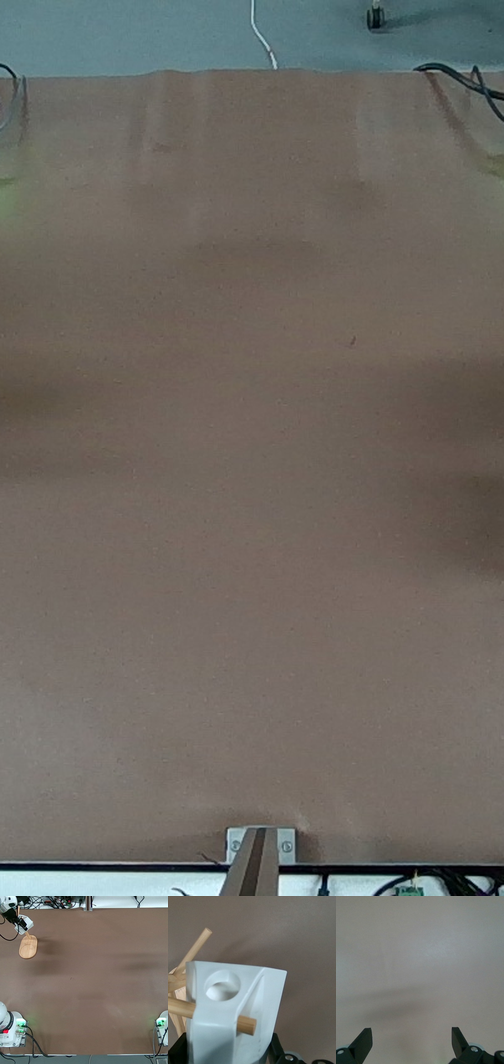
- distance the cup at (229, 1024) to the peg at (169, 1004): 1.5 inches
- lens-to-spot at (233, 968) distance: 5.0 inches
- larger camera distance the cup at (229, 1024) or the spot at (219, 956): The spot at (219, 956)
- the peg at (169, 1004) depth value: 3.8 inches
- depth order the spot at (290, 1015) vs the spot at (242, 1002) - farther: The spot at (290, 1015)
